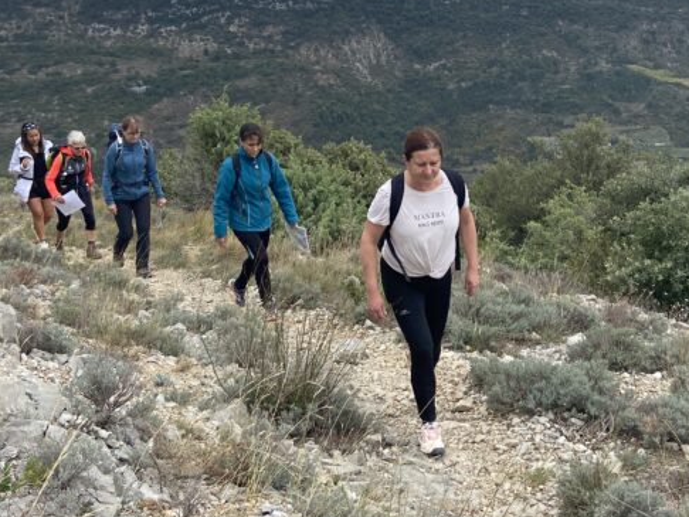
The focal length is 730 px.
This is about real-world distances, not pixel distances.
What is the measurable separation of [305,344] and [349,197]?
17.2 metres

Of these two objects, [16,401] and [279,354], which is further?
[279,354]

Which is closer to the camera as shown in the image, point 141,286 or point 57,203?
point 141,286

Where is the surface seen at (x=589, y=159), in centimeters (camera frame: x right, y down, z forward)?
(1357, -540, 3875)

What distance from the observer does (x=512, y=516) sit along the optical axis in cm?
415

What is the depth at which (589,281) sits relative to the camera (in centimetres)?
1226

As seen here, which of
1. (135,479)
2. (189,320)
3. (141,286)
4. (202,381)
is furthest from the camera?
(141,286)

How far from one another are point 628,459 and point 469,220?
1.81m

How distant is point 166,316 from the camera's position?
726cm

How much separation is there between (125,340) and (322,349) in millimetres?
1947

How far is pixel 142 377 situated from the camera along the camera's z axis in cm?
548

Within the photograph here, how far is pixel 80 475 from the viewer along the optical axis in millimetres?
3466

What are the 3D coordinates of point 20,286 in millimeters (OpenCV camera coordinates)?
(-2897, 200, 7482)

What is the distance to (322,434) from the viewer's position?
4.91m

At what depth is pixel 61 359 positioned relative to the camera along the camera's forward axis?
553 cm

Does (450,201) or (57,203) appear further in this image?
(57,203)

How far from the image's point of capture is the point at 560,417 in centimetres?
530

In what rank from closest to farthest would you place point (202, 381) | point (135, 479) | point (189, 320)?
point (135, 479) < point (202, 381) < point (189, 320)

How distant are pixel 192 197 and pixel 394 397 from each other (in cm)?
1729

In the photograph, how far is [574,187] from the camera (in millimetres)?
35538

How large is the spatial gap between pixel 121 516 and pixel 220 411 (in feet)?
5.31

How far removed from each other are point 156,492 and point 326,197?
17406 mm

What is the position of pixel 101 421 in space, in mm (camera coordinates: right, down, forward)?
(-1185, 791, 4157)
